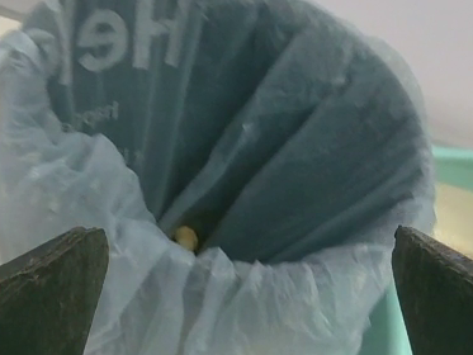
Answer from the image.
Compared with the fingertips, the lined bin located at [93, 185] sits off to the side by 6.3 centimeters left.
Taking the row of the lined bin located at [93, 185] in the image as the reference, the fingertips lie below it.
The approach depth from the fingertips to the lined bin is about 4.5 centimeters.
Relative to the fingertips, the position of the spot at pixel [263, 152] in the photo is higher.
